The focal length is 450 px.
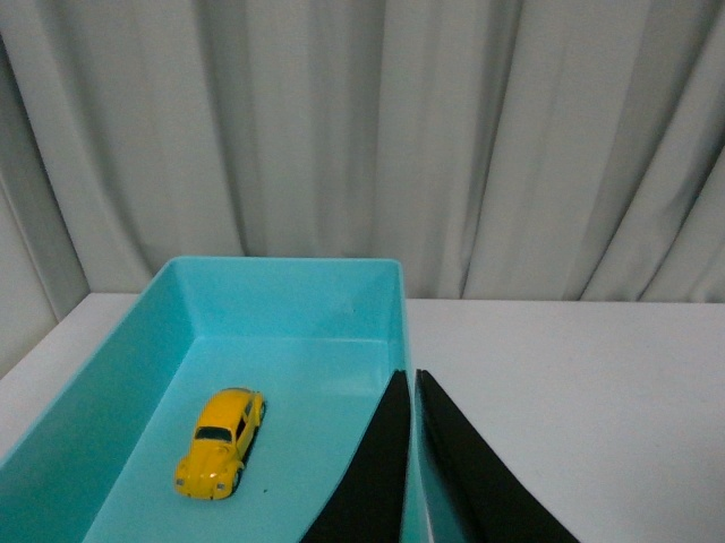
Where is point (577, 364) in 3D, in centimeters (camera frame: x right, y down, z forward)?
(23.1, 9.3, 48.3)

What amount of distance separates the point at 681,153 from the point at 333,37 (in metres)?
0.37

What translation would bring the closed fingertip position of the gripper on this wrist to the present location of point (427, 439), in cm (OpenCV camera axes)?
(0.3, 0.8, -2.0)

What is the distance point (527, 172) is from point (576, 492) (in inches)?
12.11

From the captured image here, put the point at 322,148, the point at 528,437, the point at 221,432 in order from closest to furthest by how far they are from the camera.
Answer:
the point at 221,432 → the point at 528,437 → the point at 322,148

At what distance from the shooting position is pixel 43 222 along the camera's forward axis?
0.50 m

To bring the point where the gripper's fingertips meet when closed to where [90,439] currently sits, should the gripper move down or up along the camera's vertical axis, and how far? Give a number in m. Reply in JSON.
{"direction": "down", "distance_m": 0.095}

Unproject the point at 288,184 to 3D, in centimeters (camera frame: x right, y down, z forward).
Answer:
(-7.9, -10.0, 48.7)

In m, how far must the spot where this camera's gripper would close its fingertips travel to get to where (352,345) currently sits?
0.40

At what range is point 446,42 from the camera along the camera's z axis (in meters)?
0.41

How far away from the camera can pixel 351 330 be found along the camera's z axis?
499 mm

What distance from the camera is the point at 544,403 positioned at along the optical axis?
0.44m

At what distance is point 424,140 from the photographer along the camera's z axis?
0.46 meters

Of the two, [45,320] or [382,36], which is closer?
[382,36]

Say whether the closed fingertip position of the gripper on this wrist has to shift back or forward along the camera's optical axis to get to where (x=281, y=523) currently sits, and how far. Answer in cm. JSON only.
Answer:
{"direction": "forward", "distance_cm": 22.4}

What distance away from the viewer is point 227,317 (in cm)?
49.6

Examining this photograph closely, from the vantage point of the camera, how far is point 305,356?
0.48 metres

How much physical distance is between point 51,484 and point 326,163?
360mm

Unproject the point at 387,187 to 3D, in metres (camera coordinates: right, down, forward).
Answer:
(0.028, -0.099, 0.494)

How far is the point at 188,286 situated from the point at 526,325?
386 millimetres

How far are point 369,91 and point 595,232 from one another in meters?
0.31

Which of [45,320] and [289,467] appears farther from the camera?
[45,320]

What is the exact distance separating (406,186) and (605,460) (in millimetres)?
323

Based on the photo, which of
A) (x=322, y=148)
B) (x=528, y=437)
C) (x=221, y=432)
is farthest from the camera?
(x=322, y=148)

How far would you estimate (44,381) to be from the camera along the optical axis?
0.46 m

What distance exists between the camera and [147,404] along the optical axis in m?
0.41

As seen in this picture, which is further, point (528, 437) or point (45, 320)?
point (45, 320)
